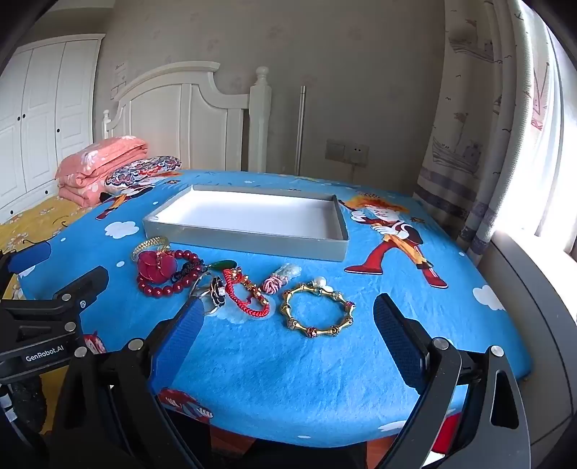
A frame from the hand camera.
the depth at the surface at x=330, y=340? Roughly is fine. 18 centimetres.
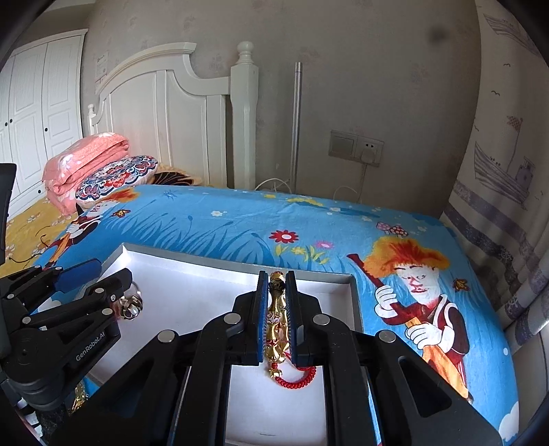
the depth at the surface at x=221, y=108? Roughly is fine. 67 centimetres.
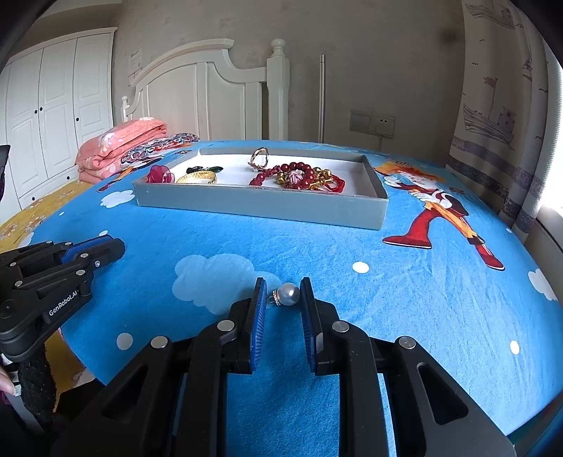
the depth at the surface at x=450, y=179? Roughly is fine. 37 centimetres.
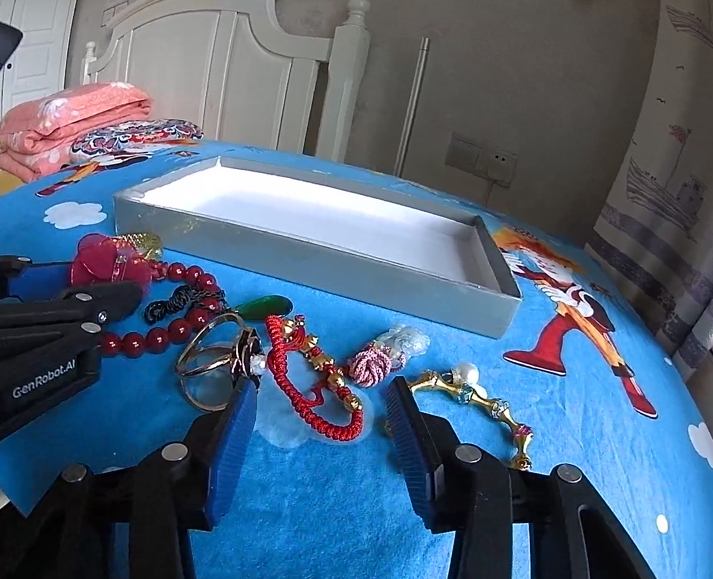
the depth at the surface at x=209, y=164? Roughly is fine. 34 centimetres.
